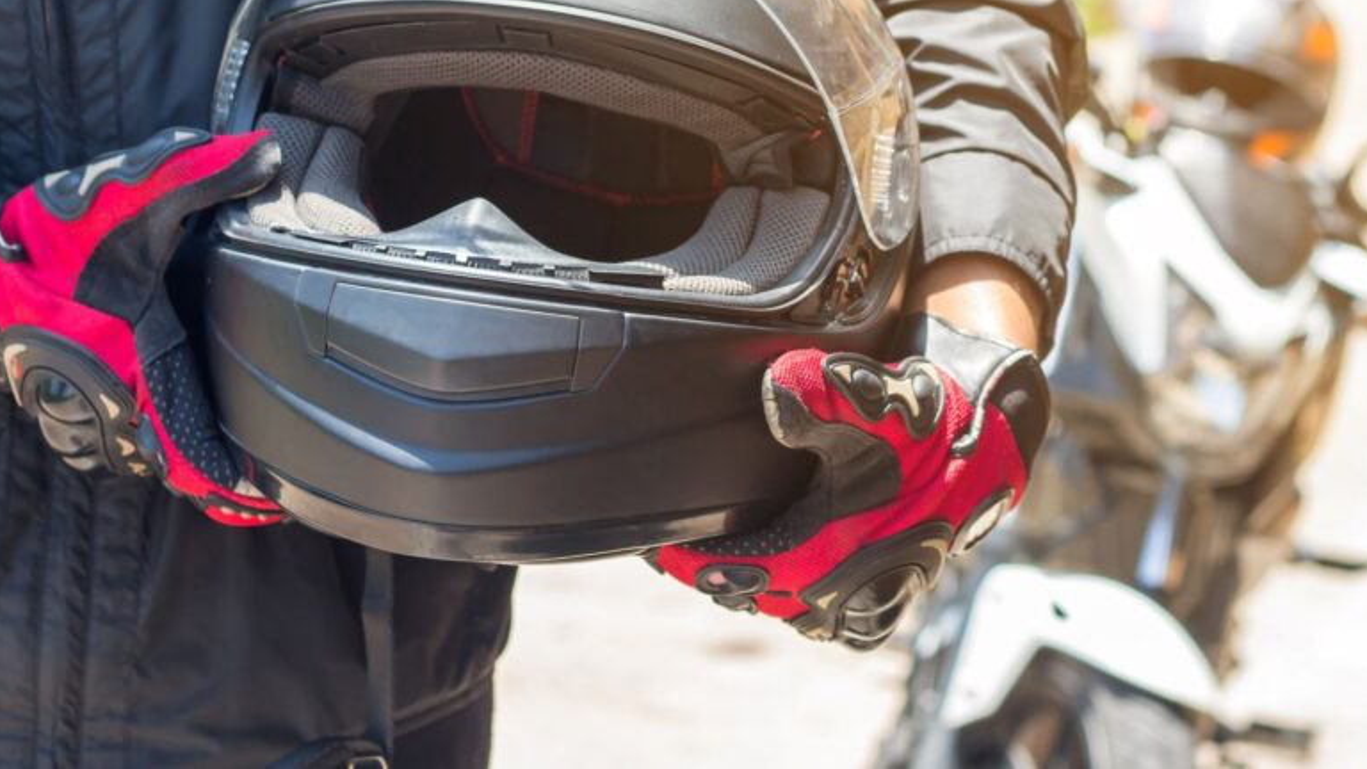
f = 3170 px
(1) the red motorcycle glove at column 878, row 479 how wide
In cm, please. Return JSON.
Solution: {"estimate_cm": 9.3}
